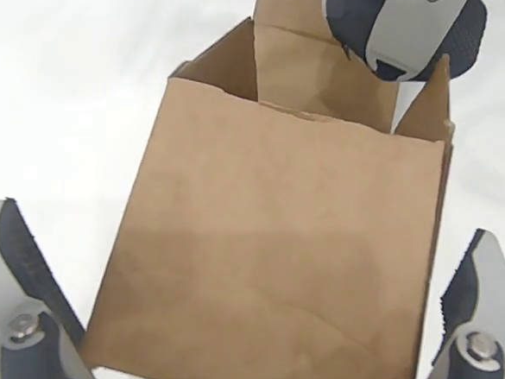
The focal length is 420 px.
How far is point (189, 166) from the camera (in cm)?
10.9
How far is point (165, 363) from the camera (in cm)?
9.2
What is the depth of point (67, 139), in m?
0.197
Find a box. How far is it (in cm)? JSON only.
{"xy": [268, 274], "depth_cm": 9.8}
